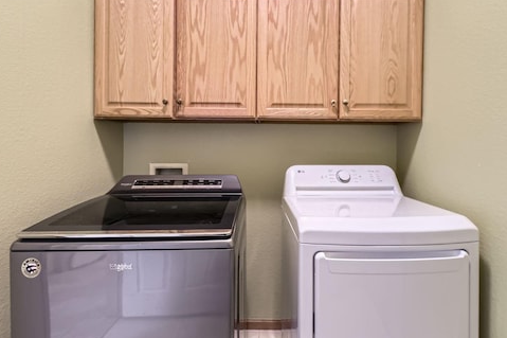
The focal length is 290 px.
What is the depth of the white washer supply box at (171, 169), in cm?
178.7
